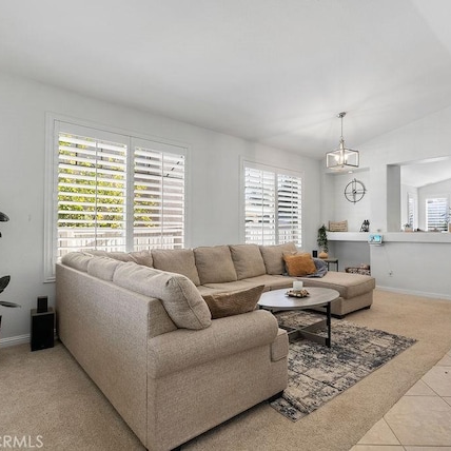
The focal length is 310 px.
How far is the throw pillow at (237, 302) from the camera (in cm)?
198.5
